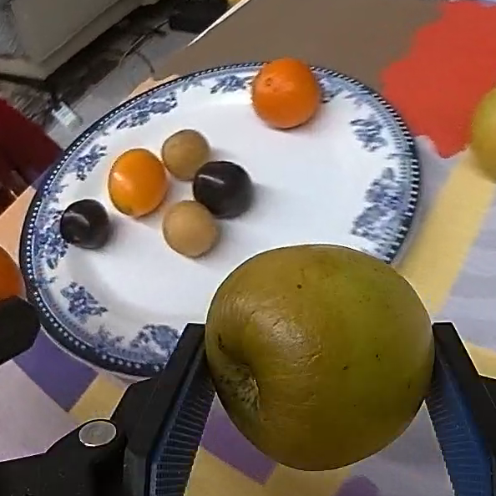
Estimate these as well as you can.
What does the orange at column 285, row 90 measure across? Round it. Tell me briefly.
roughly 4 centimeters
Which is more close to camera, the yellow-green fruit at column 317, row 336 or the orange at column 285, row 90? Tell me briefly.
The yellow-green fruit.
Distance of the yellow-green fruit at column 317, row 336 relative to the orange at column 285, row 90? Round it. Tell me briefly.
Around 21 centimeters.
